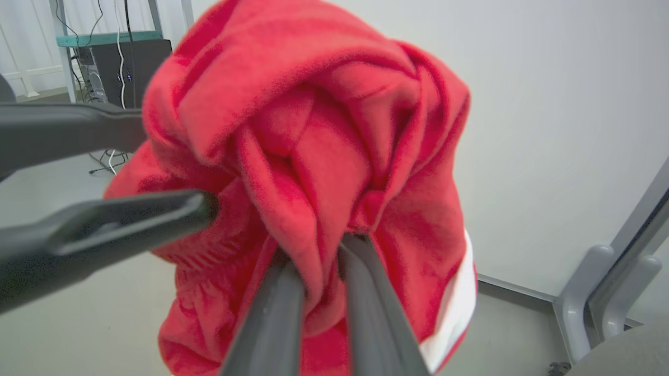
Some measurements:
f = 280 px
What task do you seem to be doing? Picking up or handling a piece of clothing.
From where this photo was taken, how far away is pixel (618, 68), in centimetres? 39.1
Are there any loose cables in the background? Yes, there are cables hanging and lying on the floor at the upper left.
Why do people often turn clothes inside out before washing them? It helps protect the outer surface from fading and wear.
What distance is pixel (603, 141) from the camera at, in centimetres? 44.3
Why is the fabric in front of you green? It's red, not green.
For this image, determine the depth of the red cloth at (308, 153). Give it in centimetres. 7.6
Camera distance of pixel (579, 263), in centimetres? 55.5
